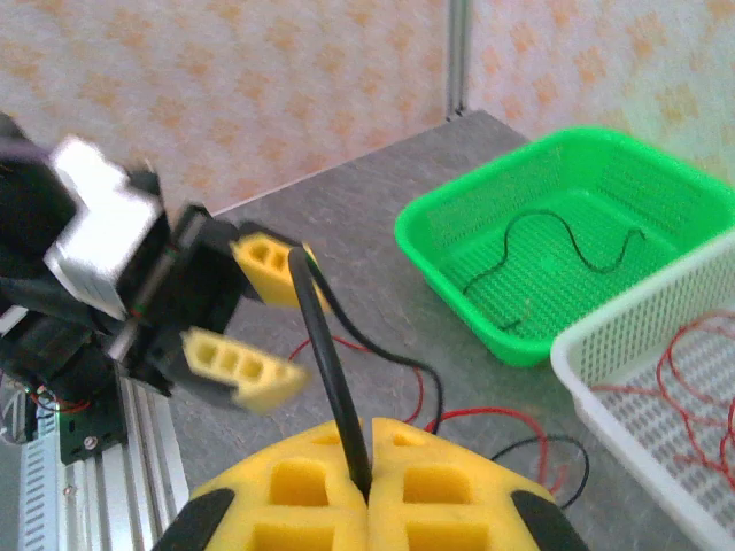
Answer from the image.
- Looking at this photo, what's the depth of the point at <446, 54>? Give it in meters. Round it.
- About 0.87m from the camera.
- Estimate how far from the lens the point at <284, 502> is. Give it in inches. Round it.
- The point at <284, 502> sits about 3in away.
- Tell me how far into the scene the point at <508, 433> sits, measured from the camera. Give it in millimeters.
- The depth is 468mm.
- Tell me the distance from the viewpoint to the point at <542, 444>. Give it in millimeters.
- Estimated at 457mm.
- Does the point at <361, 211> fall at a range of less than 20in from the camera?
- no
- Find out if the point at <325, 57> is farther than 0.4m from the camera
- yes
